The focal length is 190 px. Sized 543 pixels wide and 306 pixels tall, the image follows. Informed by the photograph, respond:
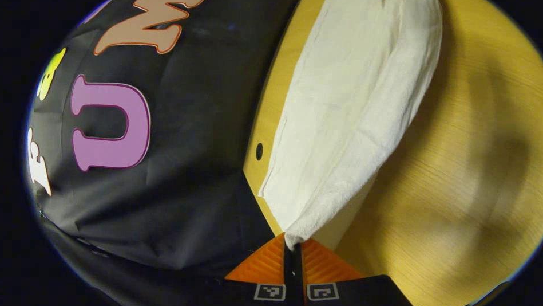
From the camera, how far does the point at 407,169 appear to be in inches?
5.56

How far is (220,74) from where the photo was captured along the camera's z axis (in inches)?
17.95

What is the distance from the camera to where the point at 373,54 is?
17.6 cm

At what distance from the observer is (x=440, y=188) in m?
0.106

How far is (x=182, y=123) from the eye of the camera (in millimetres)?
460

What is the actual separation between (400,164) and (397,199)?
0.042 m

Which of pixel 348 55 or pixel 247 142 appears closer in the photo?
pixel 348 55

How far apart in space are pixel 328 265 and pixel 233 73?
533 mm

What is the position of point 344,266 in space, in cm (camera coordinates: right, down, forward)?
(3.8, 7.1, 7.7)

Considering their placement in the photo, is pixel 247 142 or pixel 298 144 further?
pixel 247 142

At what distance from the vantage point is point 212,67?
43.5 centimetres

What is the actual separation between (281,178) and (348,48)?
12.43 inches

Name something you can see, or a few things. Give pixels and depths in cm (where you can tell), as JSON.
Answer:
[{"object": "bench", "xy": [479, 176]}, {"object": "trousers", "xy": [356, 101], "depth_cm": 21.1}]

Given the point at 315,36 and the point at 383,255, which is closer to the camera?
the point at 383,255

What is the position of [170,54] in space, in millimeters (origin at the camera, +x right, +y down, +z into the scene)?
(-275, -289, 363)

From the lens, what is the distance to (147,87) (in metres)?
0.370

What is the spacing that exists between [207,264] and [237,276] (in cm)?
62.2

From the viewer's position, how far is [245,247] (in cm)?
59.4
